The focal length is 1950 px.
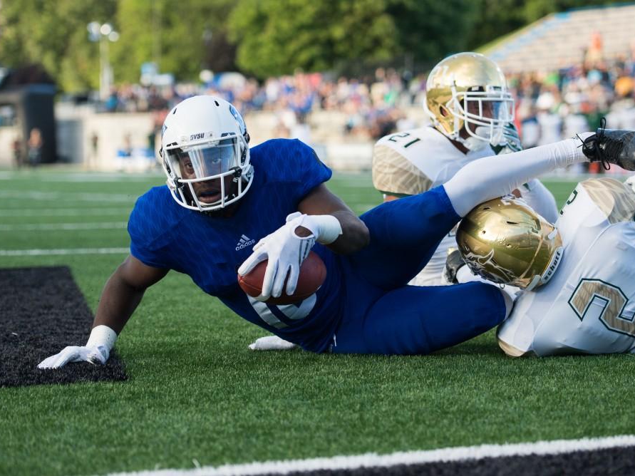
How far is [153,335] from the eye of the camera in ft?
29.7

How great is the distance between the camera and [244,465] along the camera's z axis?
15.9ft

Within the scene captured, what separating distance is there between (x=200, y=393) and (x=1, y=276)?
732 cm

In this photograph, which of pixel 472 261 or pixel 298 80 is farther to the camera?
pixel 298 80

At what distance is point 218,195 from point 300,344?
1.26 meters

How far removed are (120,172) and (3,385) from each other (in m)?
50.5

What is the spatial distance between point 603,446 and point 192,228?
8.29ft

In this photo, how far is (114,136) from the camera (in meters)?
74.9

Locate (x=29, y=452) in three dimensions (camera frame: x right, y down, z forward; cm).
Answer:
(-77, 57, 520)

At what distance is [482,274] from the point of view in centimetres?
750

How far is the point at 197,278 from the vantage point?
7499 millimetres

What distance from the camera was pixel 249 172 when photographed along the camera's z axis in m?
7.09

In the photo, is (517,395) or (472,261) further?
(472,261)

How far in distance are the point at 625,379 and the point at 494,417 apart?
1.04 meters

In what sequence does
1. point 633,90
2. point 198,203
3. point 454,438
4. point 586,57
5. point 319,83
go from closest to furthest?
point 454,438 → point 198,203 → point 633,90 → point 586,57 → point 319,83

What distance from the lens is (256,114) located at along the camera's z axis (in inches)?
2503

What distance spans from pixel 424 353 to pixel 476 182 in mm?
785

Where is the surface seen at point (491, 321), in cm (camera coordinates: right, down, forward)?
(66, 32, 741)

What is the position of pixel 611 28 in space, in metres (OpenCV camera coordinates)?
(9.48, -6.76, 62.88)

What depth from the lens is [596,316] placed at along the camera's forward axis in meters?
7.23

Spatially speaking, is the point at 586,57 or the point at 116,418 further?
the point at 586,57

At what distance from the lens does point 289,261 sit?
638 cm

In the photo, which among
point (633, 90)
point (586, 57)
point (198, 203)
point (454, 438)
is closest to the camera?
point (454, 438)
